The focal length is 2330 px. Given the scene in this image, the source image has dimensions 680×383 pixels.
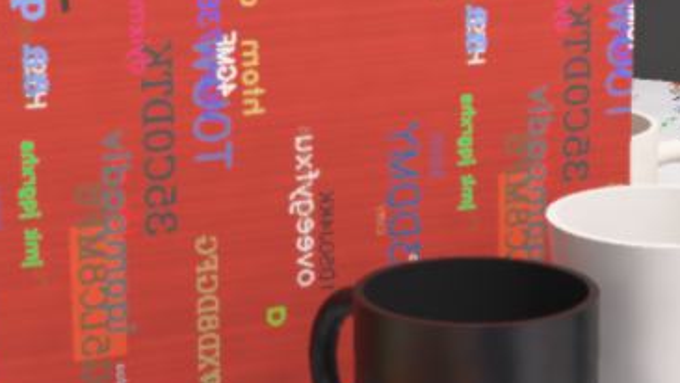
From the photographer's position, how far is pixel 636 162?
0.956 m

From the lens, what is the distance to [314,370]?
2.618 feet

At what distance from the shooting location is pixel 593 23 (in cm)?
84.2

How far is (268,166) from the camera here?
80.1 cm

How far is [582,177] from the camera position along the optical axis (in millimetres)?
855

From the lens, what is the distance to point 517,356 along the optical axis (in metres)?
0.708

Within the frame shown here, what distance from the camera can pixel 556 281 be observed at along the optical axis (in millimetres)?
765
